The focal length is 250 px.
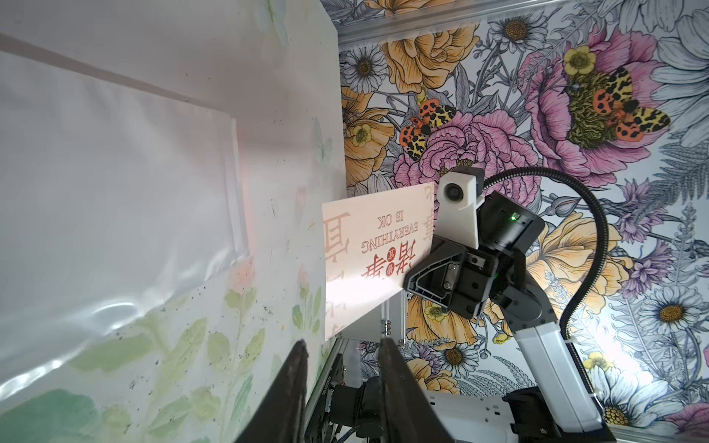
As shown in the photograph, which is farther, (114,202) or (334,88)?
(334,88)

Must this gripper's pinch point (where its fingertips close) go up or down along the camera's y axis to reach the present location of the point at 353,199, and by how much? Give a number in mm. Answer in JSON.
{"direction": "up", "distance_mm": 60}

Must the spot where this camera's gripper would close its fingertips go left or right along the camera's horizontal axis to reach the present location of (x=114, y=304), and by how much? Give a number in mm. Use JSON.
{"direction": "left", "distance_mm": 144}

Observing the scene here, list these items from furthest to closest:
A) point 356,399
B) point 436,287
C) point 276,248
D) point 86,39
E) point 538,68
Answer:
point 538,68 → point 356,399 → point 276,248 → point 436,287 → point 86,39

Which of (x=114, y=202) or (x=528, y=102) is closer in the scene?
(x=114, y=202)

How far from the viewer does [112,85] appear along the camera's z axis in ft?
0.507

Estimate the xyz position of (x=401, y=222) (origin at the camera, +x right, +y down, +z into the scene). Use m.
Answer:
(0.048, 0.006, 0.218)

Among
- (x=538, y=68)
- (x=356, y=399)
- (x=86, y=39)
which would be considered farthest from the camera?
(x=538, y=68)

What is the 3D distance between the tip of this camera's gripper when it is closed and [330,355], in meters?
0.528

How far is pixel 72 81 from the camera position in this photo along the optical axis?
0.135m

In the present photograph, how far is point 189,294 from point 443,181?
0.880 ft

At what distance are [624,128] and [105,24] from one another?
2.927ft

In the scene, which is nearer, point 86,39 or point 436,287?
point 86,39

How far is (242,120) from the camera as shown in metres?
0.283

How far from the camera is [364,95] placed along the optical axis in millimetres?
700

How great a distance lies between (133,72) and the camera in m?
0.174

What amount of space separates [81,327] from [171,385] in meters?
0.092

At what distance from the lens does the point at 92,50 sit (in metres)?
0.152

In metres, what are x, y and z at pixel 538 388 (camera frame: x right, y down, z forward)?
(0.304, 0.258, 0.393)

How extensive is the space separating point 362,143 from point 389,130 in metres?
0.082

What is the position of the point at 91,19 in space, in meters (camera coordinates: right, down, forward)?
(-0.157, -0.112, 0.152)

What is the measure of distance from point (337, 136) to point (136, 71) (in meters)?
0.480

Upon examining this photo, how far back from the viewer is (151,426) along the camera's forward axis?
7.21 inches

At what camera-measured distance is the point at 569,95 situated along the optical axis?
1.910 ft

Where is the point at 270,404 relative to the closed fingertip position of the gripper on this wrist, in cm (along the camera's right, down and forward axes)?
(-2.0, -0.4, -3.0)

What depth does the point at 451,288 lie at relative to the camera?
0.903 feet

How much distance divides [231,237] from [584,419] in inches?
20.33
